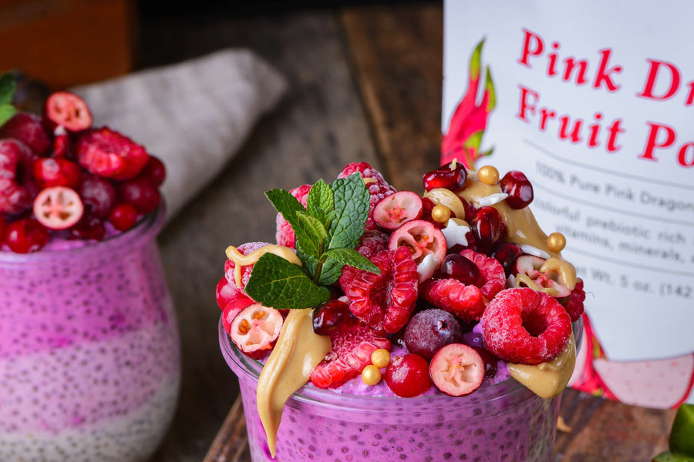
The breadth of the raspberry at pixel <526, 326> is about 2.0 centimetres.
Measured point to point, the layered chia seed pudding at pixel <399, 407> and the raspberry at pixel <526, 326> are 3.5 centimetres apart.
